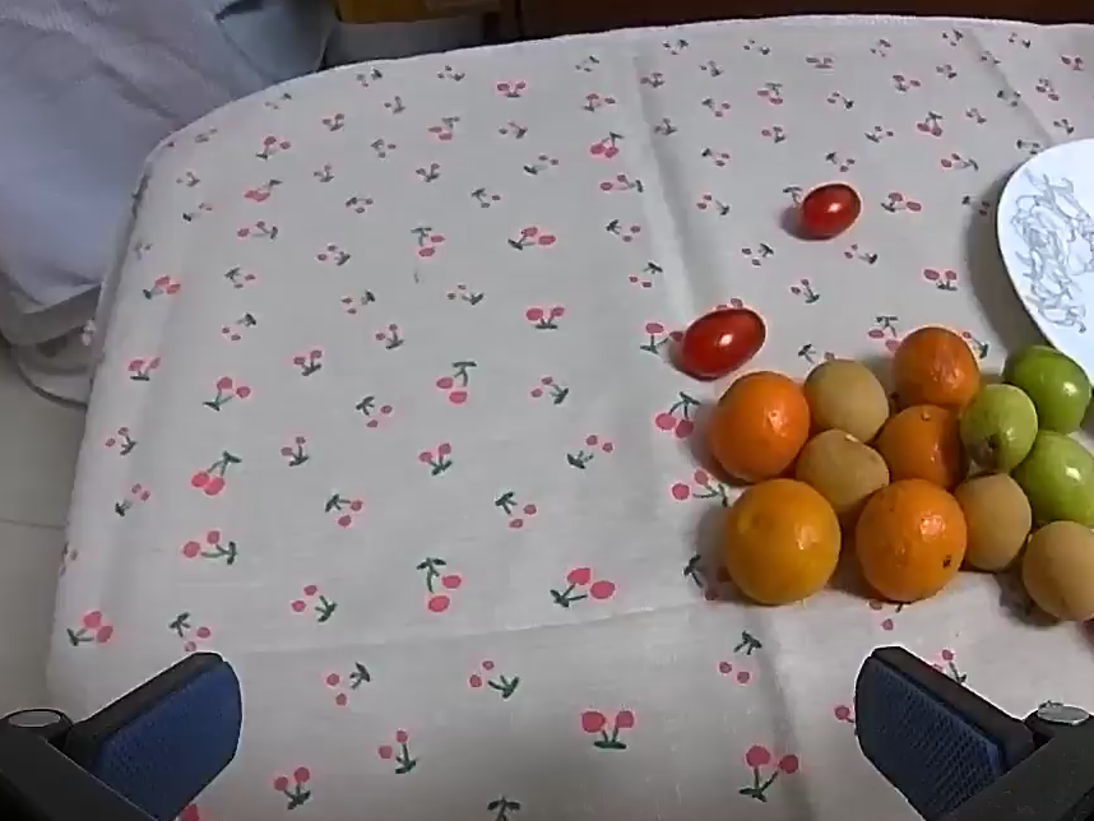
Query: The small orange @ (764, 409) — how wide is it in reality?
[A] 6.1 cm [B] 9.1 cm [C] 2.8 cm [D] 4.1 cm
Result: [C]
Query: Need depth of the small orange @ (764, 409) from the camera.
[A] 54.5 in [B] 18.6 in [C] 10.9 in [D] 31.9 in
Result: [C]
